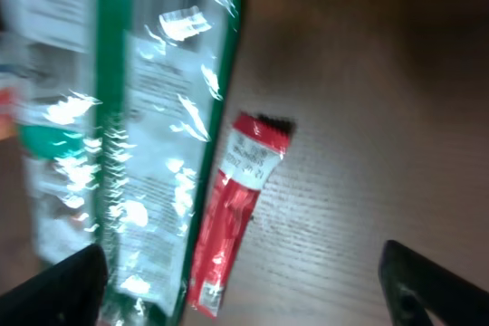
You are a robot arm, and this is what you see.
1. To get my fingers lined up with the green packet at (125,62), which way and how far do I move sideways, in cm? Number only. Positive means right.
-6.1
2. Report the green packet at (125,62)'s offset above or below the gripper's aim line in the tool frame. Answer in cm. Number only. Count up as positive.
5.4
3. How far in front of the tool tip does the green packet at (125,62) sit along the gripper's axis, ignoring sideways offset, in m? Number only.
0.091
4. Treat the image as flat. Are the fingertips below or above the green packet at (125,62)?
below
